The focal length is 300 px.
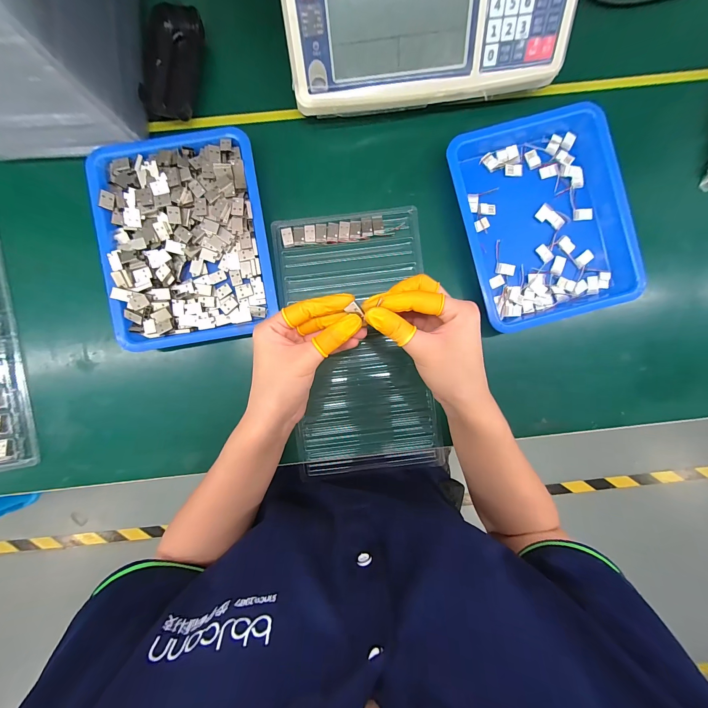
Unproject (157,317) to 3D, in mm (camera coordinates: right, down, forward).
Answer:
(-209, -39, 320)

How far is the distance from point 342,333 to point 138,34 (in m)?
0.390

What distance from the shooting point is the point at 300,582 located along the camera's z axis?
20.3cm

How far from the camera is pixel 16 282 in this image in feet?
1.124

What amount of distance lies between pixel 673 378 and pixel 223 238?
539 millimetres

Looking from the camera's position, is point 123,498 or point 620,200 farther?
point 123,498

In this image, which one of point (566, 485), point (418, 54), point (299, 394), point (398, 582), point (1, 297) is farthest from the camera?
point (566, 485)

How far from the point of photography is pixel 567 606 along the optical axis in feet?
0.672

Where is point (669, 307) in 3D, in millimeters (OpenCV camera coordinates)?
(359, -53, 341)

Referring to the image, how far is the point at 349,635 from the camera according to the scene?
0.169m

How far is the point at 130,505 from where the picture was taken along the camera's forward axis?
46.79 inches

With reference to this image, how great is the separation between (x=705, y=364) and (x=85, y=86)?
0.687m

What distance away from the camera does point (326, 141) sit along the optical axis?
0.340 m

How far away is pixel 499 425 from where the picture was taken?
25.6cm

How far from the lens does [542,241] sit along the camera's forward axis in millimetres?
340

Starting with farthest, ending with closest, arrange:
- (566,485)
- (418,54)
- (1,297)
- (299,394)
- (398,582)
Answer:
(566,485) → (1,297) → (418,54) → (299,394) → (398,582)

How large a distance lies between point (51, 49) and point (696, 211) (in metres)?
0.648

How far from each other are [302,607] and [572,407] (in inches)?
13.48

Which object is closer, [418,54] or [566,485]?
[418,54]

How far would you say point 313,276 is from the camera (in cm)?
33.9

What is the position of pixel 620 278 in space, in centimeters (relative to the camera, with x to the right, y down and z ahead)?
(29.6, -8.4, 33.3)

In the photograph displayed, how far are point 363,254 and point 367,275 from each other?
2.4 centimetres

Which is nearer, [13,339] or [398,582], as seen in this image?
[398,582]
